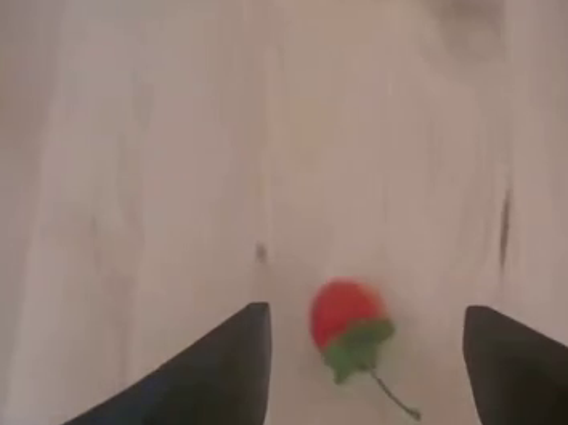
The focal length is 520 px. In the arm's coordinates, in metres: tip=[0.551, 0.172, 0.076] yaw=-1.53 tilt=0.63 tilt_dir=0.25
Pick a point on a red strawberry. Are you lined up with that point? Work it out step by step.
Red strawberry: pixel (347, 311)
Where the gripper would land, going straight down: (384, 366)
Gap right in the image ≈ -0.011 m
Gap up in the image ≈ 0.016 m
Image right, in the arm's axes = (cos(yaw), sin(yaw)) = (cos(-1.53), sin(-1.53)) = (0.041, -0.999)
Image up, in the arm's axes = (-sin(yaw), cos(yaw)) = (0.999, 0.041)
Move = gap right * image right + gap up * image up = -0.011 * (0.041, -0.999) + 0.016 * (0.999, 0.041) = (0.016, 0.012) m
Goal = tip + move = (0.551, 0.172) + (0.016, 0.012) = (0.567, 0.184) m
Distance to move = sqrt(0.016^2 + 0.012^2) = 0.02000 m
Lined up (within 0.02 m)? 0.02000 >= 0.02, so no
